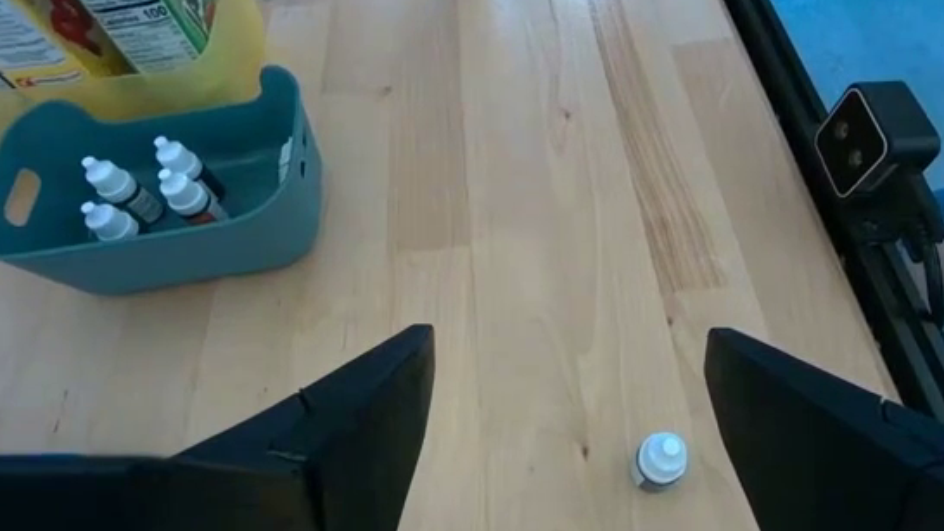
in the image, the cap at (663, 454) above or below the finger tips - below
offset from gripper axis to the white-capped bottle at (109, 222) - 21.5 centimeters left; 2.5 centimeters down
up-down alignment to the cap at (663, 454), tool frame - 8.4 centimeters down
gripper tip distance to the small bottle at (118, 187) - 29.7 centimeters
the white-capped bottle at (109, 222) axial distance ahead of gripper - 16.9 centimeters
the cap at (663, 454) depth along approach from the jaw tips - 7.1 centimeters
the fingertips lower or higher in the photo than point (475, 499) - higher
